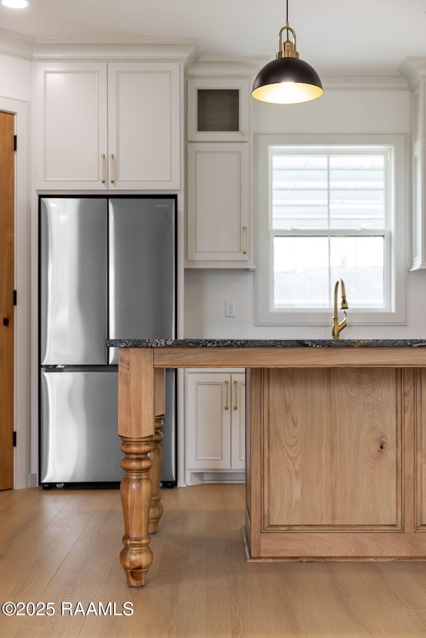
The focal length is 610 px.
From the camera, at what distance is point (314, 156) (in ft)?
14.4

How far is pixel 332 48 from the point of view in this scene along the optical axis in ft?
13.0

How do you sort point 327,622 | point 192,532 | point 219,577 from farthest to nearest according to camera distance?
point 192,532 > point 219,577 > point 327,622

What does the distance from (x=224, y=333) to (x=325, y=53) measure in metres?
1.99

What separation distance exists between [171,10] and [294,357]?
93.6 inches

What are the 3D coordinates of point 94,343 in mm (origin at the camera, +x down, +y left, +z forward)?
(153, 728, 3744)

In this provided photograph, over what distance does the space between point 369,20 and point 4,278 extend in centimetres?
268

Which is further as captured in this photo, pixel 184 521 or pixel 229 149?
pixel 229 149

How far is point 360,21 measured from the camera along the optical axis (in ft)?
11.9

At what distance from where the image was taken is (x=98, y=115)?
3.83 metres

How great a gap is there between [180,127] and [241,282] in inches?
44.5

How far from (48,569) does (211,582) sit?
64cm

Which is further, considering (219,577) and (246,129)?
(246,129)

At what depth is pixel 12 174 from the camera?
3822 millimetres

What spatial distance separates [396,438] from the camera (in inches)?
95.6

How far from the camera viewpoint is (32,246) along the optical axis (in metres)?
3.85

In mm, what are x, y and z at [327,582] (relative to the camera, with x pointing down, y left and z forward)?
(963, -419, 2230)

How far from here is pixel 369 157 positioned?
441 centimetres

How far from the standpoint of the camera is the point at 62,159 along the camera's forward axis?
150 inches

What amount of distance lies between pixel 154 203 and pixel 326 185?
1356mm

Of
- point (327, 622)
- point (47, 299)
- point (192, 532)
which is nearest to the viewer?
point (327, 622)

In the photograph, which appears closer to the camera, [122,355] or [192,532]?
[122,355]

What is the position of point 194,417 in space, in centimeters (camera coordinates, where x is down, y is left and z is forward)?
(64, 12, 393)
